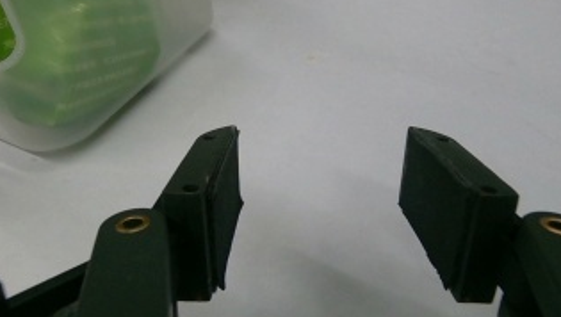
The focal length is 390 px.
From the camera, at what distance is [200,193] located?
0.071 m

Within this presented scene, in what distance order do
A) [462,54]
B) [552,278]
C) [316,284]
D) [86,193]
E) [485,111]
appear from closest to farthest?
[552,278] < [316,284] < [86,193] < [485,111] < [462,54]

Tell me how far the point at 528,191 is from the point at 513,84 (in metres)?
0.069

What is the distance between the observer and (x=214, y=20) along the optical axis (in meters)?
0.244

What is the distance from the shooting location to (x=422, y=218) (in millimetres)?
92

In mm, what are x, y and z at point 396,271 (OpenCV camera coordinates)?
(38, 37, 126)

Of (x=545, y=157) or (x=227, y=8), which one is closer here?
(x=545, y=157)

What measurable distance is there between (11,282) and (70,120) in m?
0.063

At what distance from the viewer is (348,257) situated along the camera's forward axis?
0.130 metres

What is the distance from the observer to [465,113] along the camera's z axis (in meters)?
0.175

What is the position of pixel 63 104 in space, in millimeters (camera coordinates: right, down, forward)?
(-84, -21, 150)

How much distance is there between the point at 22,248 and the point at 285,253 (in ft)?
0.307

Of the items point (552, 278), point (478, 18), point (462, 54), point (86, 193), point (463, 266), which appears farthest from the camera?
point (478, 18)

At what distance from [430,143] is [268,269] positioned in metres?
0.068

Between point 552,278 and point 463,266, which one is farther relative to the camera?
point 463,266

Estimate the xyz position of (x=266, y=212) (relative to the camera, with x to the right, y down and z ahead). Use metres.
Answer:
(-0.005, 0.020, 0.144)

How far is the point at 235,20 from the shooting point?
24.3 cm

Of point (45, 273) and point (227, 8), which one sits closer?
point (45, 273)

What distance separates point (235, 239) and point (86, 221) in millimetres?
57

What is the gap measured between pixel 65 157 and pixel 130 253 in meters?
0.128

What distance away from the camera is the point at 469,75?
0.635 feet

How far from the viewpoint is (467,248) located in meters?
0.073

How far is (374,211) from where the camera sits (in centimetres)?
14.2
